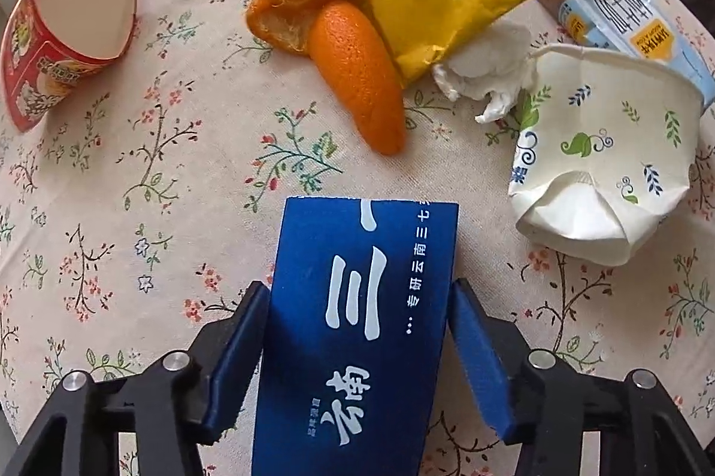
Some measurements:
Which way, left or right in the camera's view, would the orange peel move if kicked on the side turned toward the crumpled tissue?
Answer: Left
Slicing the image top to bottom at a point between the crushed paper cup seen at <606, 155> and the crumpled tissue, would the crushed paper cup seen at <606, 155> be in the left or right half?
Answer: Right
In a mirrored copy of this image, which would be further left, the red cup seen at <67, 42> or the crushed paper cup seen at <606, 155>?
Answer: The crushed paper cup
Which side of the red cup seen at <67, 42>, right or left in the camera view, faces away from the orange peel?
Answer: Left
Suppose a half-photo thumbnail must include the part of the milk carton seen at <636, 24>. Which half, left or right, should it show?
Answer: Right
